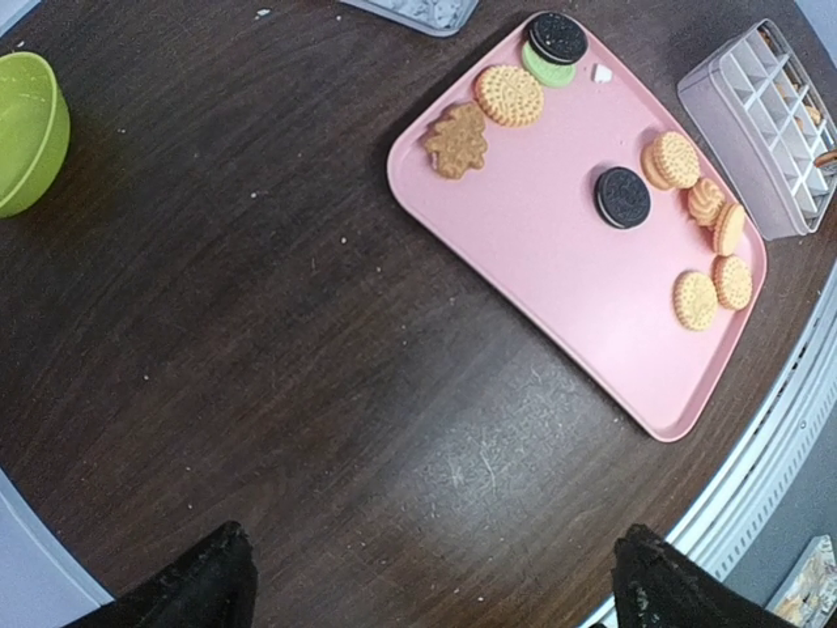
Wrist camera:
**From where the fingers are now, what move reaches the flower cookie seen at x=455, y=140? Give all three directions.**
Right: 1.3 centimetres, up: 8.7 centimetres, forward: 22.3 centimetres

**I'm aiming for the black cookie seen at x=624, y=198: left or right from here?**
Right

**Which of the two, the tray seen at x=549, y=249 or the metal rail seen at x=772, y=432, is closer to the fingers of the gripper?**
The tray

**Identify whether the end effector should move up or down in the wrist image to point at the black cookie seen at x=624, y=198.**
Up

**Along the approach direction, how far must the gripper still advance to reach the black cookie seen at x=624, y=198?**
23.8 centimetres

